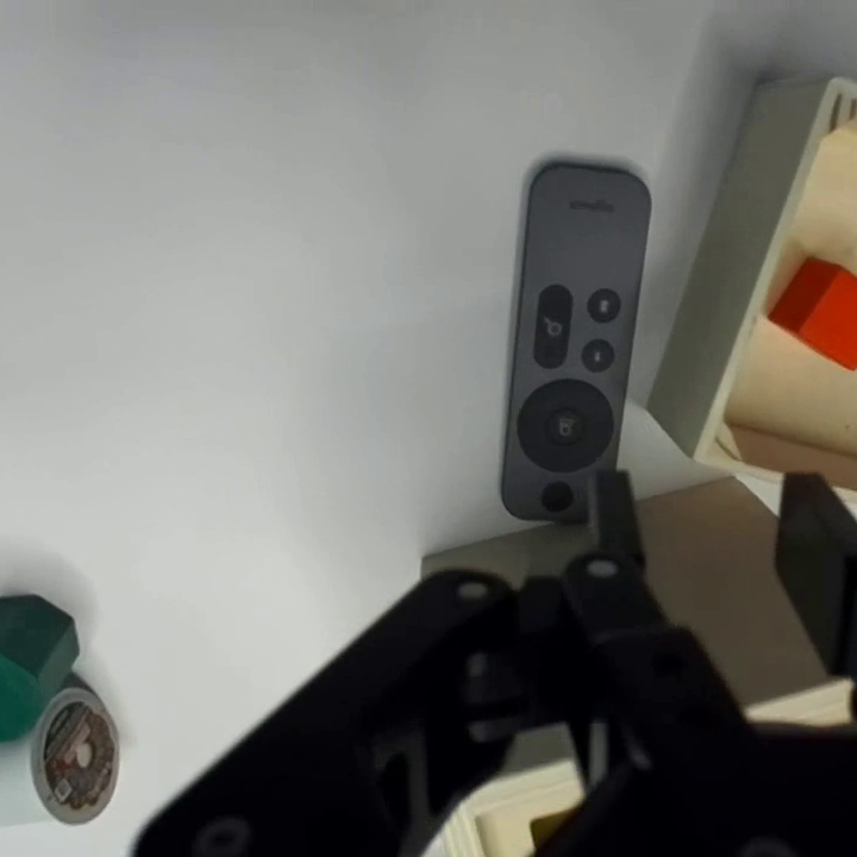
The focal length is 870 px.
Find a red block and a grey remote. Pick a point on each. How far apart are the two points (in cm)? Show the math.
Red block: at (834, 313), depth ≈ 32.7 cm
Grey remote: at (579, 249), depth ≈ 33.1 cm
Gap across the image ≈ 9.9 cm
Depth gap = 33.1 − 32.7 = 0.4 cm
Total distance = √(gap across the image² + depth gap²) = √(9.9² + 0.4²) = 9.9 cm
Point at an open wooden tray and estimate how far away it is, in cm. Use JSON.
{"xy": [706, 345], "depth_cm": 31.6}
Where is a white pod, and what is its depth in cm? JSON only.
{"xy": [26, 762], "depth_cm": 31.0}
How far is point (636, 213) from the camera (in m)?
0.330
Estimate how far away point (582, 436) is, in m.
0.352
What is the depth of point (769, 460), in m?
0.326
